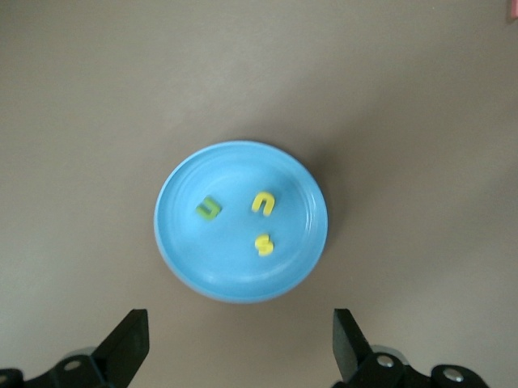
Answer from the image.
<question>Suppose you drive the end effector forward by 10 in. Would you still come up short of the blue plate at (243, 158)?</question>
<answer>No</answer>
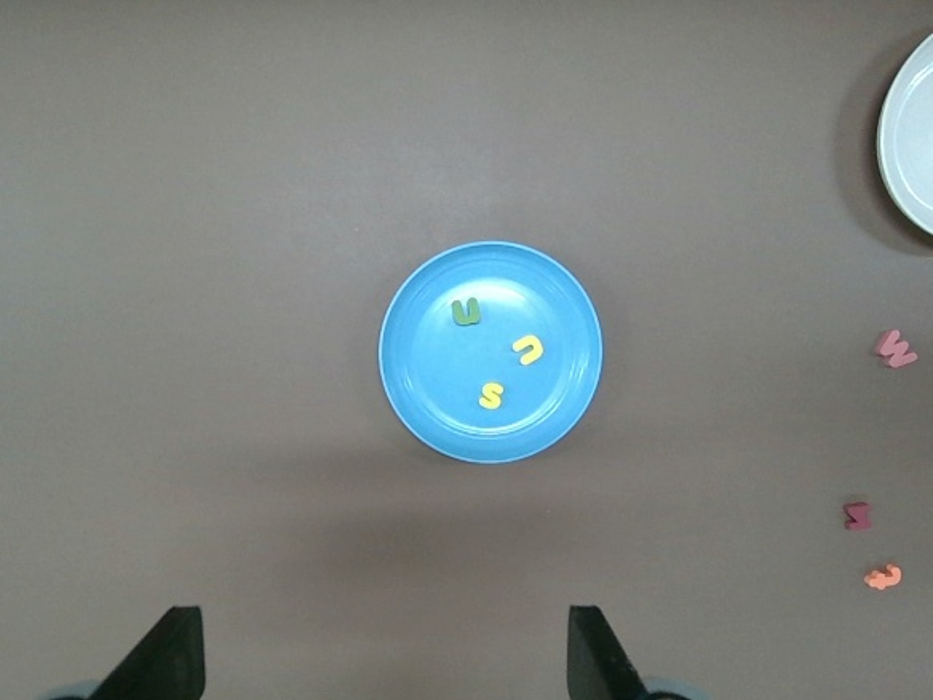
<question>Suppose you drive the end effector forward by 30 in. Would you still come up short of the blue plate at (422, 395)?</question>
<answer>No</answer>
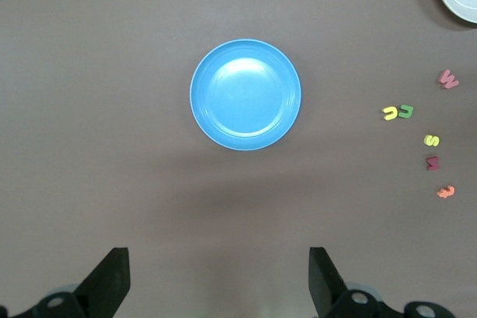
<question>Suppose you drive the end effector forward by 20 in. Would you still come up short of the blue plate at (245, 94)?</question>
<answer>No</answer>
